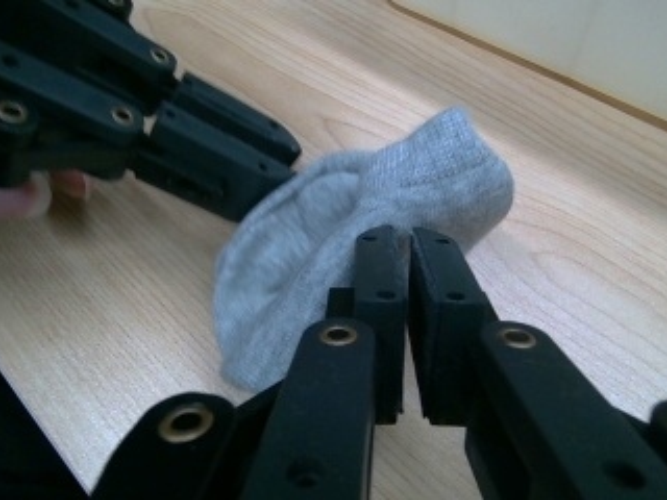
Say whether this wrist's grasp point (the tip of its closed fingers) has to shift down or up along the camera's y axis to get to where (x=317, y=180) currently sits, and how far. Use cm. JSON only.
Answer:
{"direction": "up", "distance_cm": 2.4}

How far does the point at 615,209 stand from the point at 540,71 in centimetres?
7.2

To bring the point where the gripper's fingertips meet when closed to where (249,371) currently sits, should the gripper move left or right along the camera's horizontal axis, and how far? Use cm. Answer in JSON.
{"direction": "left", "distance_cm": 3.6}

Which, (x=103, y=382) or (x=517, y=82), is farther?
(x=517, y=82)

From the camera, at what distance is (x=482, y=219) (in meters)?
0.100

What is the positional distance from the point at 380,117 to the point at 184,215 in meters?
0.085

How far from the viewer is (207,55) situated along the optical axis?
0.703 ft

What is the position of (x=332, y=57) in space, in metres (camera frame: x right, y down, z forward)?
(0.000, -0.087, 0.205)

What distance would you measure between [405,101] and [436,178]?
0.109 m

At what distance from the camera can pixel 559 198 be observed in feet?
0.510

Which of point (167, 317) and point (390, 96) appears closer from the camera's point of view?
point (167, 317)

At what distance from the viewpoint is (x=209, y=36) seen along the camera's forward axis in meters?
0.221

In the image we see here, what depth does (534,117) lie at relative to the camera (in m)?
0.176

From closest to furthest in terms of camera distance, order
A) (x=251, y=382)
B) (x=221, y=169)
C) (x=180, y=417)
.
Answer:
(x=180, y=417), (x=251, y=382), (x=221, y=169)

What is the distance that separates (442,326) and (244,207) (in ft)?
0.256

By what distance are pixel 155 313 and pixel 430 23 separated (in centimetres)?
17.5

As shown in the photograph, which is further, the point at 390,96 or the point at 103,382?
the point at 390,96

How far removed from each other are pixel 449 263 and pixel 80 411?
11.7 centimetres

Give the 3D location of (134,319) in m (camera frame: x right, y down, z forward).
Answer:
(-0.063, 0.022, 0.148)

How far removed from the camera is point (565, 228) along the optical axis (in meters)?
0.149

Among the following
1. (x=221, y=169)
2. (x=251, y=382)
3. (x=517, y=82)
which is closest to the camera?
(x=251, y=382)

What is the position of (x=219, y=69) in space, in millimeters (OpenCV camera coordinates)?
(-51, -81, 208)

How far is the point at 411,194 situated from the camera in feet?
0.296

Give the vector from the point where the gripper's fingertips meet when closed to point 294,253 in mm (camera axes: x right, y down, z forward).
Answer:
(-26, -6, 0)

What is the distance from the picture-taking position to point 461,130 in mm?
88

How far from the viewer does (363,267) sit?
81 millimetres

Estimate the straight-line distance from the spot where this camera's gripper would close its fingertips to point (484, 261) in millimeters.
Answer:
48
